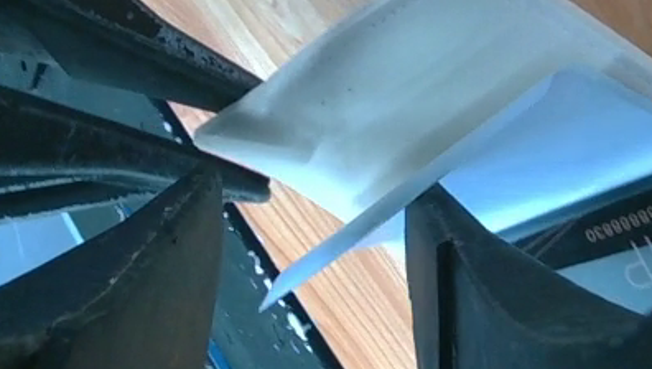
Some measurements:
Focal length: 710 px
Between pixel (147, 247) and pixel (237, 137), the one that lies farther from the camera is pixel (237, 137).
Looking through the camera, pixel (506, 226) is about 171 millimetres away.
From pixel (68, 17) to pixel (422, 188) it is 73 millimetres.
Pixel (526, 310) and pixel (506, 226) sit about 97 millimetres from each other.
